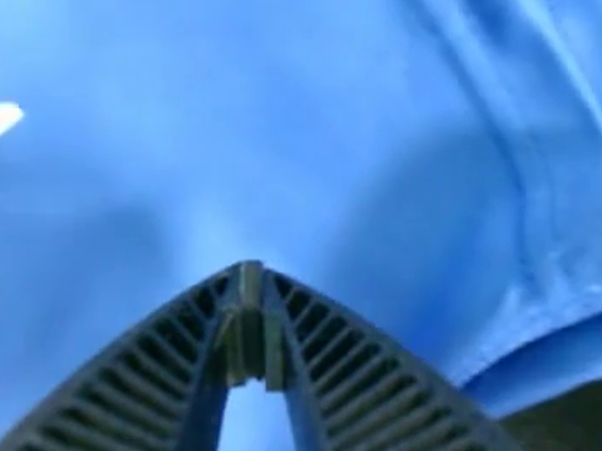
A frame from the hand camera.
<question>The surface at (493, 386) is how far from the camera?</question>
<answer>6.2 in</answer>
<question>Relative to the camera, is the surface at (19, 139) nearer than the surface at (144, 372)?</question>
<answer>No</answer>
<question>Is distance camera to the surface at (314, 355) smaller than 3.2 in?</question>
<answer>No</answer>
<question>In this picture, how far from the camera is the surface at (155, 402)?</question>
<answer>3.8 in</answer>
